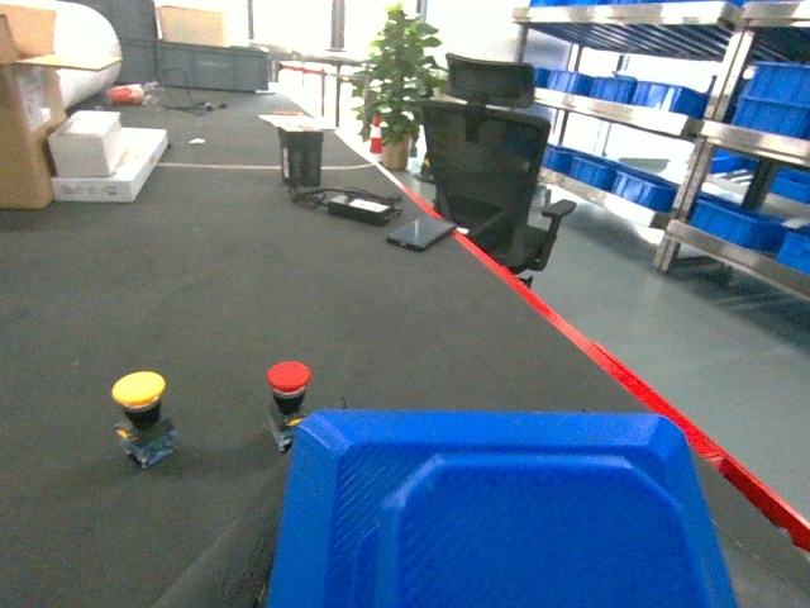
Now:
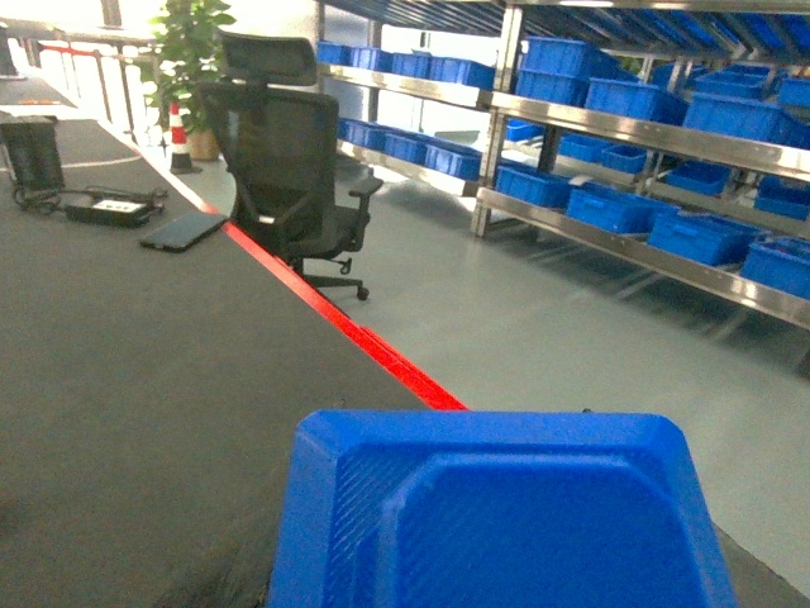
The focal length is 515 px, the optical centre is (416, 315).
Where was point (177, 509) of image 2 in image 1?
hidden
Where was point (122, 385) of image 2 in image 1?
[395, 358]
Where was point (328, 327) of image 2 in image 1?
[563, 337]
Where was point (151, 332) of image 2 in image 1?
[410, 317]
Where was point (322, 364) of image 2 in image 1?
[563, 370]
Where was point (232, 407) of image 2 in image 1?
[490, 394]
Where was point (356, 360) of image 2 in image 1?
[595, 372]
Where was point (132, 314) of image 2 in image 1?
[391, 299]
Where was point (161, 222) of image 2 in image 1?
[401, 223]
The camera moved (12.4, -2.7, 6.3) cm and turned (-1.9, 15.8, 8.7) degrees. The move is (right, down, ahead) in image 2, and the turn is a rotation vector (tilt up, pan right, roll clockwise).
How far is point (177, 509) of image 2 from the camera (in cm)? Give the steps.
Same point in image 1: hidden, so can't triangulate
Depth: about 41.6 cm
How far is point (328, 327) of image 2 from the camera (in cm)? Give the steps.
Same point in image 1: (563, 337)
Lens distortion: small
Corrected for the turn = (563, 337) rotated by (1.9, -15.8, -8.7) degrees = (418, 308)
Shift in x = 418 - 328 = 90 px
Pixels from centre = 418 - 416 = 2 px
Depth = (focal length * move right - pixels from centre * move ahead) / shift = (515 * 12.4 - 2 * 6.3) / 90 = (6386 - 12.6) / 90 = 6373.4 / 90 = 70.8 cm
